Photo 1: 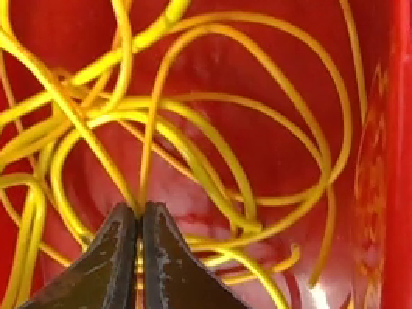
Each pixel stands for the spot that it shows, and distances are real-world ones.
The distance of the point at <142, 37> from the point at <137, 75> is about 1.6 inches.
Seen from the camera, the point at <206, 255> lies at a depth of 6.6 inches.
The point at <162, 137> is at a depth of 6.5 inches.
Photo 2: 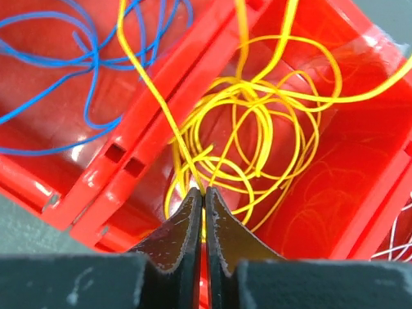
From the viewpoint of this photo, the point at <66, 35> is 7.5 inches away.
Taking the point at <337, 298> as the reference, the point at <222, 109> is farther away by 7.3 inches.
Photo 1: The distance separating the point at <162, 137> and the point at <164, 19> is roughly 2.4 inches.
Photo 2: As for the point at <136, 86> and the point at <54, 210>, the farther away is the point at <136, 86>.
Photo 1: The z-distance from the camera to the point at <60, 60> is 6.6 inches.
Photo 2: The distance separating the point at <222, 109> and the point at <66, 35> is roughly 4.2 inches.
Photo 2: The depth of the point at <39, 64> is 7.4 inches.
